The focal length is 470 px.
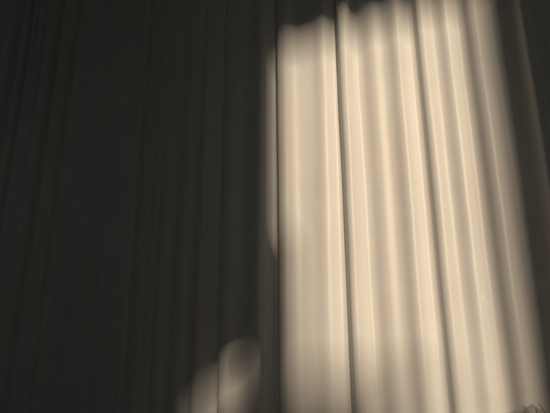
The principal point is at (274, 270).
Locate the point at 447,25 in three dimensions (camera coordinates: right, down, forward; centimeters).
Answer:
(137, -195, 375)

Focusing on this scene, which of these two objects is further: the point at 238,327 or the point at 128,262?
the point at 128,262

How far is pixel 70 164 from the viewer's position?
203 inches

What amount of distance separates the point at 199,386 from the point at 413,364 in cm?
173

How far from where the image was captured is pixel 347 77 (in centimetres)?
394

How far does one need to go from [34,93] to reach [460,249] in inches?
205

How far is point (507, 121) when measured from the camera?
11.3 feet

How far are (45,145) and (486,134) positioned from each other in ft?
15.3

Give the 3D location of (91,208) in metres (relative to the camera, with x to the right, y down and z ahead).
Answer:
(-1.88, -0.63, 4.85)

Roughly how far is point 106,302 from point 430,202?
3.05 metres

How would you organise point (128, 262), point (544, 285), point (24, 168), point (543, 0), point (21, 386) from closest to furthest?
point (544, 285), point (543, 0), point (128, 262), point (21, 386), point (24, 168)

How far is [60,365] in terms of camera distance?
4.58m

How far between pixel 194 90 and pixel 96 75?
143 cm

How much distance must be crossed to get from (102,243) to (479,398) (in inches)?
144

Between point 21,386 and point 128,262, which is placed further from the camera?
point 21,386

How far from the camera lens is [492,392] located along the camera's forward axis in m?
3.07

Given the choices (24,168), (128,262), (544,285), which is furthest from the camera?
(24,168)

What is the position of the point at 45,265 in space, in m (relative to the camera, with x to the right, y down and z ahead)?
(-2.39, -0.05, 4.92)

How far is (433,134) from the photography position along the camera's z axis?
3.58 meters

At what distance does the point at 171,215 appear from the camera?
14.6ft

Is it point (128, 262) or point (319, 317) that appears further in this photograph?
point (128, 262)

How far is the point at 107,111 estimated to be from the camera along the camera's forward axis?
16.7ft

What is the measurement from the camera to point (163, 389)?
4092mm
